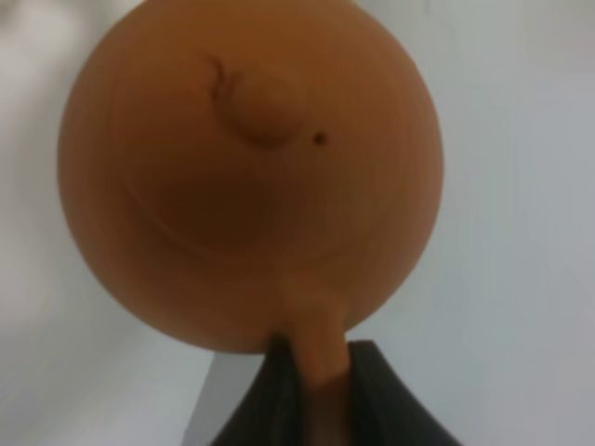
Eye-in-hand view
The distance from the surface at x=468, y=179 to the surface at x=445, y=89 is 5 cm.
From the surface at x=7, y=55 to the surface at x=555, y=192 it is 26 cm.
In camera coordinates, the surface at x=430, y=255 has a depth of 32 cm.
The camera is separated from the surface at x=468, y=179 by 31 cm.
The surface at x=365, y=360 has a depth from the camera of 10 cm.
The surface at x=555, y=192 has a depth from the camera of 30 cm.
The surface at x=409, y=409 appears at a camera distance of 9 cm.
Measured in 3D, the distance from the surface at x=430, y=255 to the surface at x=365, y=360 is 22 cm.
